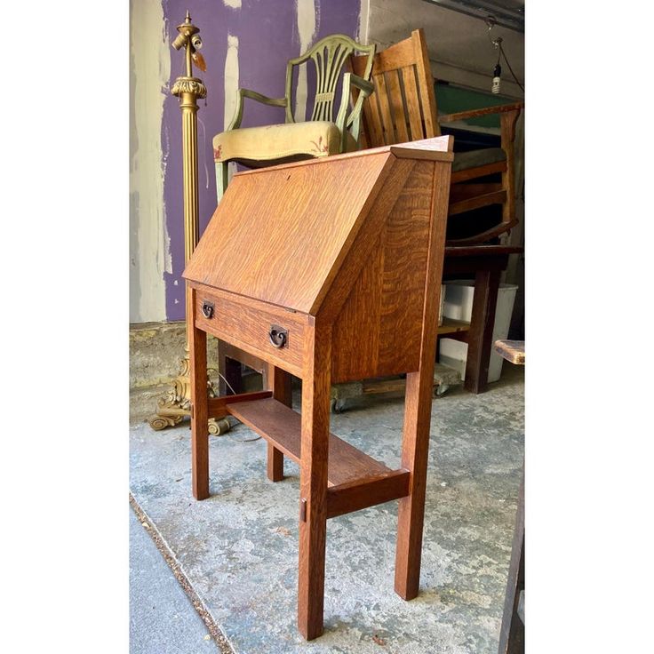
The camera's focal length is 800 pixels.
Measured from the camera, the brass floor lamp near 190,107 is 296 centimeters away.
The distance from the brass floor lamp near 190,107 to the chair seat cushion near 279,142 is 37 centimeters.
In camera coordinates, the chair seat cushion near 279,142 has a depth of 289 centimeters.
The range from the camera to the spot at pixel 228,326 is 231 centimeters.
